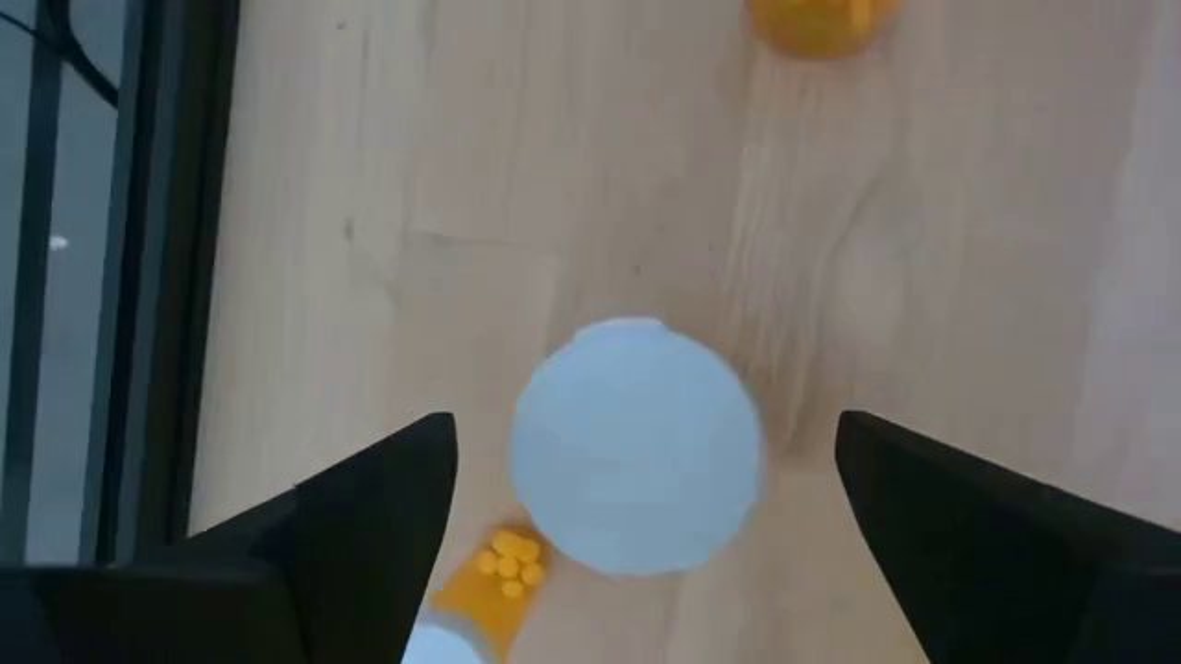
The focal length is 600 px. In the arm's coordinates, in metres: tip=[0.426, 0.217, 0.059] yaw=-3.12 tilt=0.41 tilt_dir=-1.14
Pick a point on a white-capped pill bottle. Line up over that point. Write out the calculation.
White-capped pill bottle: at (637, 469)
Where the gripper would land: (651, 442)
Gap right in the image ~ -0.002 m
Gap up in the image ~ -0.003 m
Image right, in the arm's axes = (cos(yaw), sin(yaw)) = (cos(-3.12), sin(-3.12)) = (-1.000, -0.022)
Image up, in the arm's axes = (-sin(yaw), cos(yaw)) = (0.022, -1.000)
Move = gap right * image right + gap up * image up = -0.002 * (-1.000, -0.022) + (-0.003) * (0.022, -1.000) = (0.002, 0.003) m
New position = tip + move = (0.426, 0.217) + (0.002, 0.003) = (0.428, 0.220) m
Length of the move = sqrt(0.002**2 + 0.003**2) = 0.004 m
Already lined up (within 0.02 m)? 0.004 < 0.02, so yes
